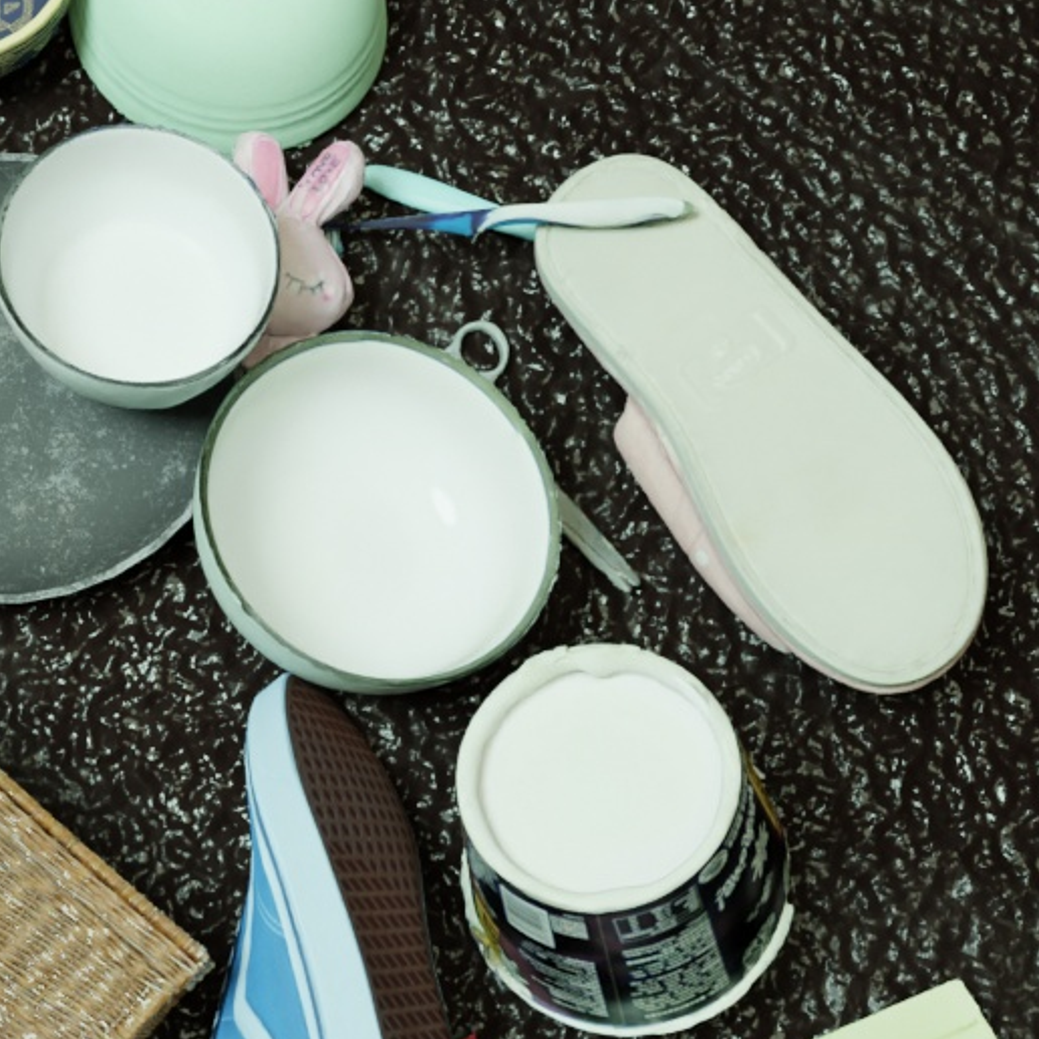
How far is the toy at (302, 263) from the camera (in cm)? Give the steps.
Edges: (244, 133), (257, 364)
True size across the line of sight ≈ 10.2 cm
Apparent size = sqrt((257 - 244)^2 + (364 - 133)^2) = 231 px
Focal length ≈ 1850 px
Distance = focal length * true size / apparent size = 1850 * 10.2 / 231 = 81.7 cm
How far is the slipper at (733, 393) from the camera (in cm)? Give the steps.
Edges: (550, 196), (974, 637)
True size across the line of sight ≈ 27.0 cm
Apparent size = sqrt((974 - 550)^2 + (637 - 196)^2) = 612 px
Distance = focal length * true size / apparent size = 1850 * 27.0 / 612 = 81.6 cm
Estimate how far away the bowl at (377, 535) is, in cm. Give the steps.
Edges: (192, 516), (556, 516)
True size across the line of sight ≈ 15.1 cm
Apparent size = 556 - 192 = 364 px
Distance = focal length * true size / apparent size = 1850 * 15.1 / 364 = 76.7 cm
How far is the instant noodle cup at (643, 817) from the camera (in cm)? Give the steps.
Edges: (623, 645), (623, 1036)
True size across the line of sight ≈ 15.1 cm
Apparent size = 1036 - 645 = 391 px
Distance = focal length * true size / apparent size = 1850 * 15.1 / 391 = 71.4 cm
